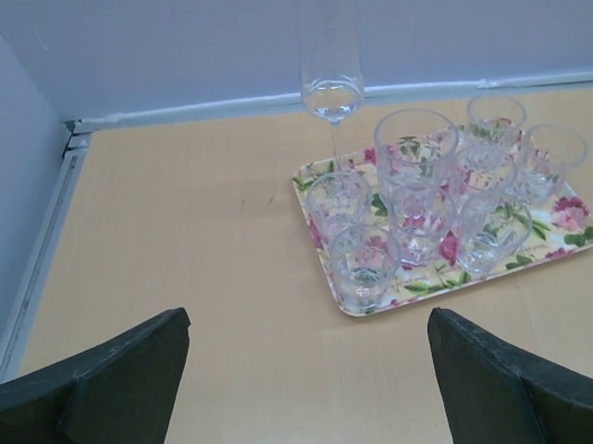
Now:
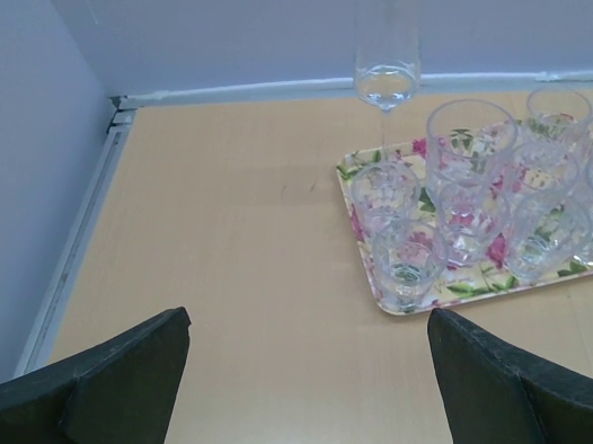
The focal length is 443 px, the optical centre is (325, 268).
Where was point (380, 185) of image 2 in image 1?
[335, 194]
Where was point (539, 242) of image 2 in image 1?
[488, 239]
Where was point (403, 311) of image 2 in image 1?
[363, 312]
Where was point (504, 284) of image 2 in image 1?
[457, 280]
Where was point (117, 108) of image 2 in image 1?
[72, 132]
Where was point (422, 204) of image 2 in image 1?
[376, 209]
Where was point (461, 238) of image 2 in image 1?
[414, 239]
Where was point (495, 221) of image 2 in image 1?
[444, 221]
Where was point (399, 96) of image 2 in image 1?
[346, 108]
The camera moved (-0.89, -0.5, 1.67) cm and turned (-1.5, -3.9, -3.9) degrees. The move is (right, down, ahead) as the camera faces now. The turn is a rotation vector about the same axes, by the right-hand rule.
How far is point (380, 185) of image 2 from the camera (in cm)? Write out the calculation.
Match in image 1: (335, 194)
Lens distortion: small
Without the rotation = (335, 194) rotated by (1.5, 3.9, 3.9) degrees = (371, 184)
Shift in x = 371 − 380 = -9 px, too small to triangulate
Depth by eye ≈ 49.9 cm
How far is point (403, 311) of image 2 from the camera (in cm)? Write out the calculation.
Match in image 1: (363, 312)
Lens distortion: small
Without the rotation = (363, 312) rotated by (1.5, 3.9, 3.9) degrees = (391, 304)
Shift in x = 391 − 403 = -12 px
Pixels from centre = 391 − 325 = 66 px
Depth = (focal length × move right − pixels from centre × move ahead) / shift = (443 × (-0.89) − 66 × 1.67) / (-12) = (-394.27 − 110.22) / (-12) = -504.49 / (-12) = 42.0 cm
